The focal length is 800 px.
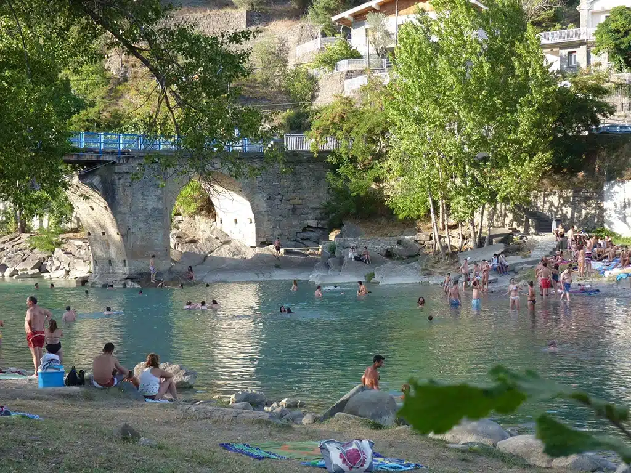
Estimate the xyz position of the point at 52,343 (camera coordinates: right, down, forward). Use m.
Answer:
(-4.50, 1.83, 13.75)

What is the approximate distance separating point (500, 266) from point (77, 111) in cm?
2650

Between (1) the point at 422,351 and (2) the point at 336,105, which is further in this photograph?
(2) the point at 336,105

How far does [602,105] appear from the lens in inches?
1367

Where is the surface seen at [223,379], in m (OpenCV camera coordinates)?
(-1.68, 2.61, 14.66)

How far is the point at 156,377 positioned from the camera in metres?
12.0

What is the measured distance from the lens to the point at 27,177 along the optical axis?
13570 mm

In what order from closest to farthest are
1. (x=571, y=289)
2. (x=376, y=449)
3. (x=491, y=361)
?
(x=376, y=449) → (x=491, y=361) → (x=571, y=289)

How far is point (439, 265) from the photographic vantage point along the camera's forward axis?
32.5m

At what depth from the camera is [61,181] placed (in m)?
14.4

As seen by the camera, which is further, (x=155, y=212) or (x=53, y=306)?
(x=155, y=212)

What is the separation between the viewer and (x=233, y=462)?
278 inches

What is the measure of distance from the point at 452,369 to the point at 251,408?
4724mm

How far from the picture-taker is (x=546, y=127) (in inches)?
1315

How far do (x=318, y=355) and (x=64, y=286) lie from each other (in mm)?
21208

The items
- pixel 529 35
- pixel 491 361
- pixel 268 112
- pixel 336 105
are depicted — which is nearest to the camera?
pixel 491 361

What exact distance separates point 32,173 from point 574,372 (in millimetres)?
9930

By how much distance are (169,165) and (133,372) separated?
4.14m

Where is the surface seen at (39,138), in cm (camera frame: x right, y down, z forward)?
(-468, -165, 1359)

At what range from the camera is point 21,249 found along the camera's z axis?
44156 millimetres

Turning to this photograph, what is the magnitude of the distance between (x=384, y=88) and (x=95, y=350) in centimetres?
2554

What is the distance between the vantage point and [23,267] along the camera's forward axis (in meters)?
41.4

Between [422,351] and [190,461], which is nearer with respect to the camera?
[190,461]
